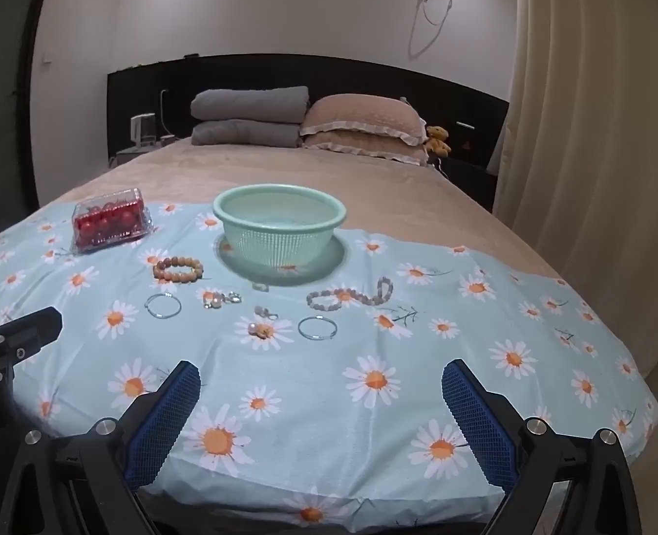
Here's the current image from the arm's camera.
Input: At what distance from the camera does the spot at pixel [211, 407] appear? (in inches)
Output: ~9.4in
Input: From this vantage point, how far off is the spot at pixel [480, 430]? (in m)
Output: ~0.075m
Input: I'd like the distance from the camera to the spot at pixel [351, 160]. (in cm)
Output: ~130.0cm
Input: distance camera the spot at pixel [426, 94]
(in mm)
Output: ~1679mm
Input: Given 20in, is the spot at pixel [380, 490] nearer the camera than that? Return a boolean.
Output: true
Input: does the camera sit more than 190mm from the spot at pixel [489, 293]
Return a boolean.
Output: true
